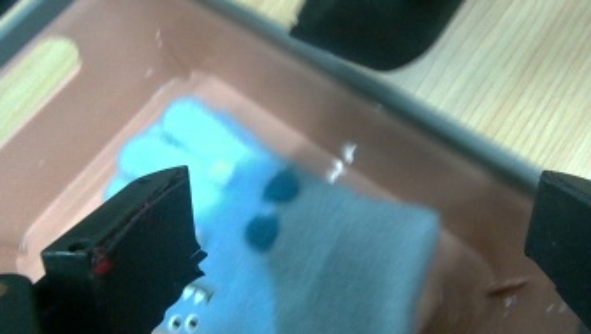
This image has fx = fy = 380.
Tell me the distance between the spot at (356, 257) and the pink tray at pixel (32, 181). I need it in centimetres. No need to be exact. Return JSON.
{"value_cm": 21}
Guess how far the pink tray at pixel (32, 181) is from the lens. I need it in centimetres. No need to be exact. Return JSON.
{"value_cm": 24}
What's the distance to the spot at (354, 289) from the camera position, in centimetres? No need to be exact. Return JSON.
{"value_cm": 13}
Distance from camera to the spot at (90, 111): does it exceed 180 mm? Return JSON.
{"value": true}
